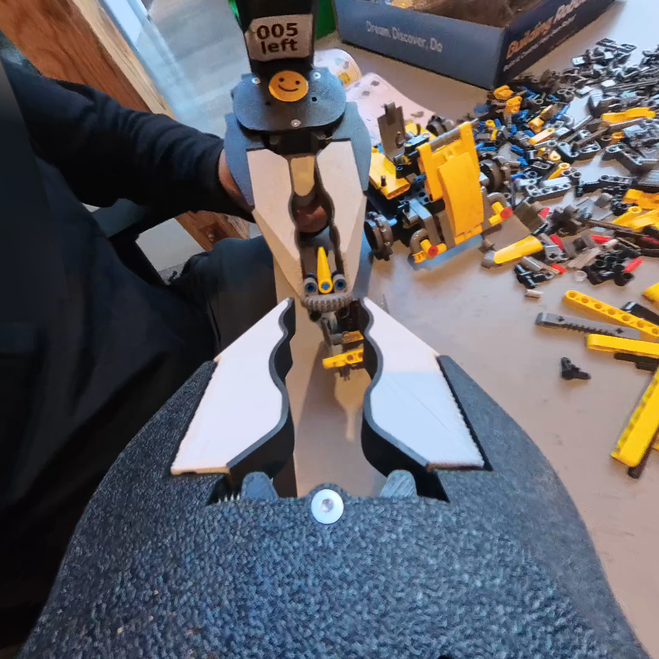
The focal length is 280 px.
The spot at (x=218, y=47) lies at a distance from the half-built yellow vehicle seen at (x=446, y=189) of about 368.7 centimeters.
The scene depth at the spot at (x=597, y=408) is 17.4 centimeters.
Of the spot at (x=244, y=201) and the half-built yellow vehicle seen at (x=446, y=189), the one in front from the camera's view is the half-built yellow vehicle seen at (x=446, y=189).
In camera coordinates, the spot at (x=593, y=326) has a depth of 18.7 centimeters.
Relative to the camera, the spot at (x=534, y=237) sits at a depth of 22.7 centimeters.
From where the picture was taken, the spot at (x=136, y=214) is about 43.1 centimeters away.
Along the camera's viewing axis, the spot at (x=468, y=154) is 19.8 centimeters out.
Measured from the camera, the spot at (x=218, y=47) is 260.7 centimeters away.
